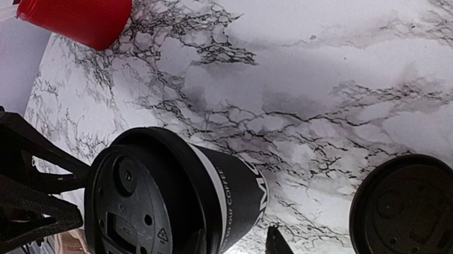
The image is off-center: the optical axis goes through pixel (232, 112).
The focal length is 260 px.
How would the fingertips need to move, in inches along the camera axes x right, y down, z forward, to reach the black lid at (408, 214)? Give x, y, z. (4.3, 0.5, 1.3)
